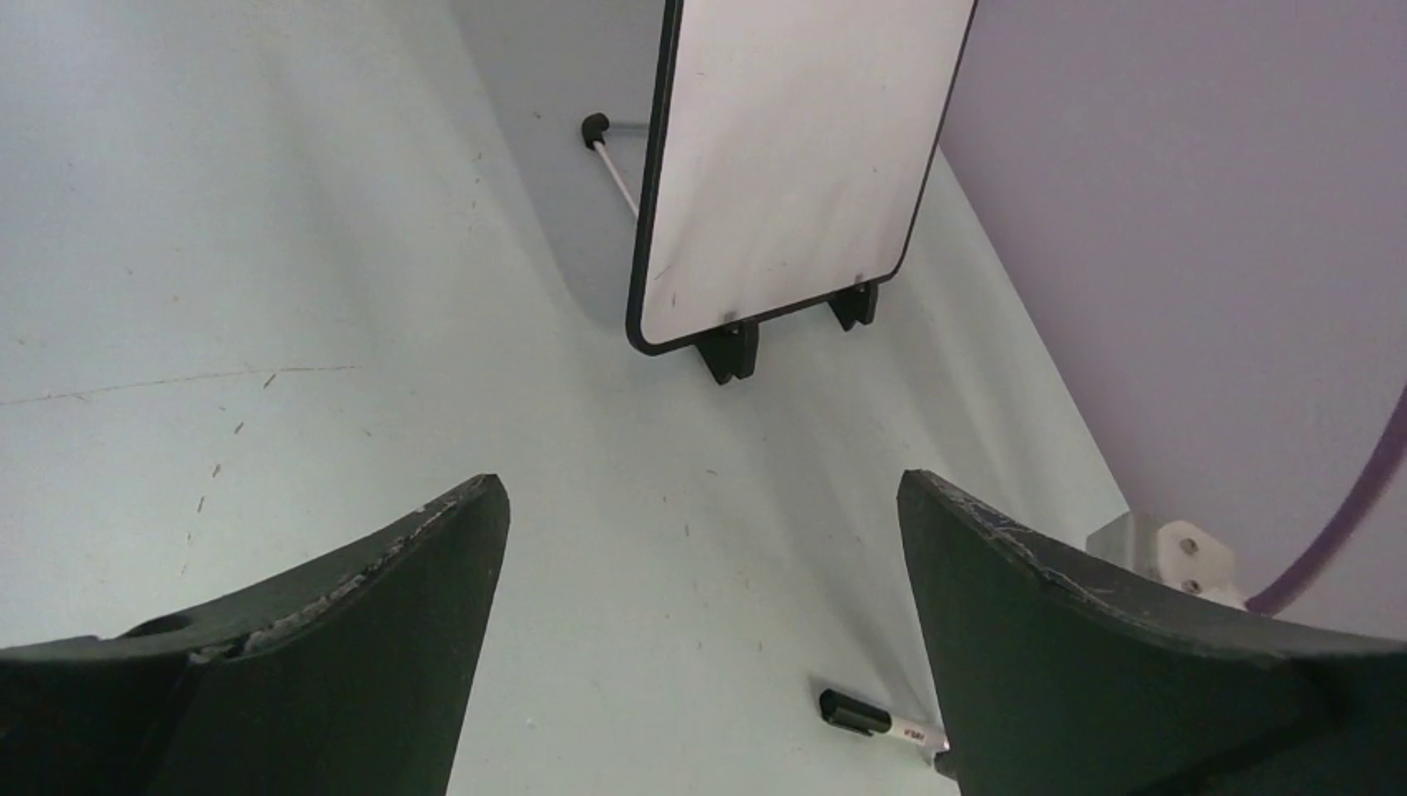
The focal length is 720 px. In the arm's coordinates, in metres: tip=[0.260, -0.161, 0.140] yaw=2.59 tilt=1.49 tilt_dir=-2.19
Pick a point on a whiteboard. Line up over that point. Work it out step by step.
Whiteboard: pixel (803, 83)
Spot straight below the gripper: (447, 637)
Gap right in the picture: about 0.078 m
Gap up in the picture: about 0.251 m
Picture right, in the arm's axes = (cos(yaw), sin(yaw)) = (cos(2.59), sin(2.59)) = (-0.852, 0.524)
Picture up, in the arm's axes = (-sin(yaw), cos(yaw)) = (-0.524, -0.852)
Move = gap right * picture right + gap up * picture up = 0.078 * (-0.852, 0.524) + 0.251 * (-0.524, -0.852) = (-0.198, -0.173) m
New position = tip + move = (0.260, -0.161) + (-0.198, -0.173) = (0.062, -0.334) m
Distance to move = sqrt((-0.198)^2 + (-0.173)^2) = 0.263 m
Lined up before moving (within 0.02 m)? 0.263 >= 0.02, so no
